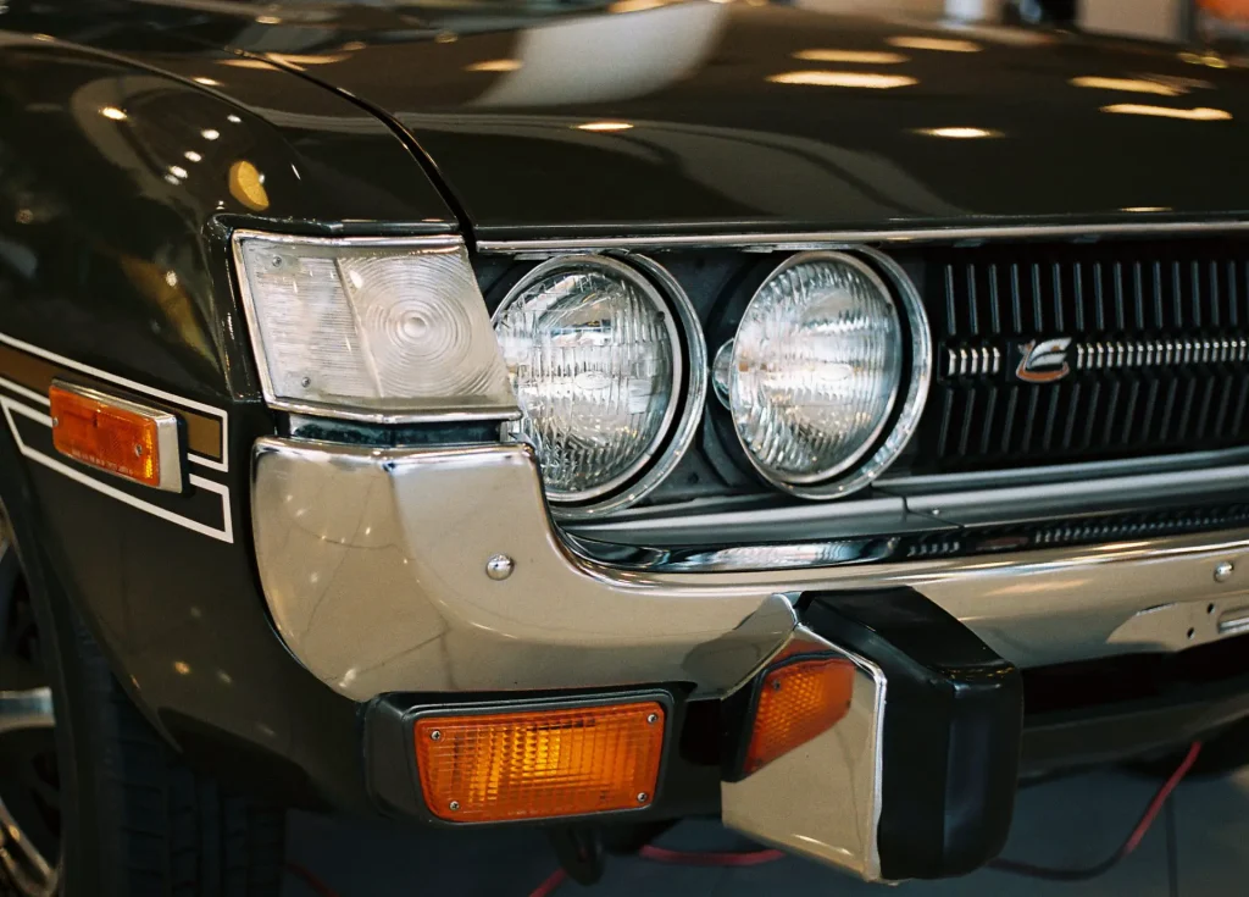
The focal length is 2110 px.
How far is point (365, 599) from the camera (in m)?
1.182
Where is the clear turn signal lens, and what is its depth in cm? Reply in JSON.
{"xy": [372, 327], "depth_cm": 116.5}
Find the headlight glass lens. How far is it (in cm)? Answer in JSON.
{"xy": [589, 372], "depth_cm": 127.7}
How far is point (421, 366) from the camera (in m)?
1.171
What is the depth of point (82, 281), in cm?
124.6
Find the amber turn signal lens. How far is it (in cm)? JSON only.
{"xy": [538, 760], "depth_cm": 123.9}
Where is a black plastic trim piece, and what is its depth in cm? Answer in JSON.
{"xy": [932, 730], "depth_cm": 119.7}
